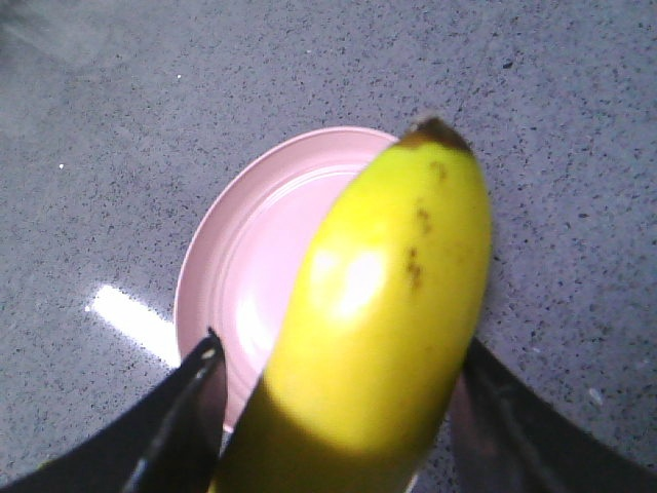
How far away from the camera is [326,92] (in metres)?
0.388

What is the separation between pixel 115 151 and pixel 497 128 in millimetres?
379

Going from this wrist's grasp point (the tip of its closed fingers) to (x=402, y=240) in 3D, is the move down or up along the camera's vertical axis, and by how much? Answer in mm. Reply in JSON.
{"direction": "up", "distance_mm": 31}

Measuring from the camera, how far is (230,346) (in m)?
0.325

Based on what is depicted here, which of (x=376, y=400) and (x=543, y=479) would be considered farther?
(x=376, y=400)

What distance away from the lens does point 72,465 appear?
0.230 feet

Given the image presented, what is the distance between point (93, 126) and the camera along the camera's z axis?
1.811 feet

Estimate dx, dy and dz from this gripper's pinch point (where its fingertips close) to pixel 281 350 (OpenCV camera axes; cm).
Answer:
(-1.1, -1.0, -2.0)

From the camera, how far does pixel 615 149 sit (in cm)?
26.0

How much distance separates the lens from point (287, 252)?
338 mm

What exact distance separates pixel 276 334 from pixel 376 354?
23.5 cm

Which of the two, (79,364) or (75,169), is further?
(75,169)

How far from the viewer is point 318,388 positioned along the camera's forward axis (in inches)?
3.52

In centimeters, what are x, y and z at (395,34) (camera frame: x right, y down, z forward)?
(4.7, -15.0, 37.8)

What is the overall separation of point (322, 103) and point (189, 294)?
0.173 m

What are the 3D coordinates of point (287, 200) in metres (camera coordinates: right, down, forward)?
(-0.032, -0.025, 0.355)

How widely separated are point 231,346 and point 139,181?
21.7 centimetres

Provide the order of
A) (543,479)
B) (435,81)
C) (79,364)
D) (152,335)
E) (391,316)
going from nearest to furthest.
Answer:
(543,479) < (391,316) < (435,81) < (152,335) < (79,364)

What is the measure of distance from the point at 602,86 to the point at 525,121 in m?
0.042

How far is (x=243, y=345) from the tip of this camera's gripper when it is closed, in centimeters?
21.6

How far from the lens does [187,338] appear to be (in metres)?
0.329

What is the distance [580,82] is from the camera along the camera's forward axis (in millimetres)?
285

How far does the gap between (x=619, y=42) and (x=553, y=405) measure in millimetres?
202

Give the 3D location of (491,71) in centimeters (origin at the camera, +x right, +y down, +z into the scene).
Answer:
(10.0, -10.4, 31.9)

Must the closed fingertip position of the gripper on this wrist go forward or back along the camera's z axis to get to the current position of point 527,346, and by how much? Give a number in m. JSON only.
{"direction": "forward", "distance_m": 0.124}

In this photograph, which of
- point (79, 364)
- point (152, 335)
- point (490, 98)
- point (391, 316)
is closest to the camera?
point (391, 316)

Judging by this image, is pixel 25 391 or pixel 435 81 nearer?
pixel 435 81
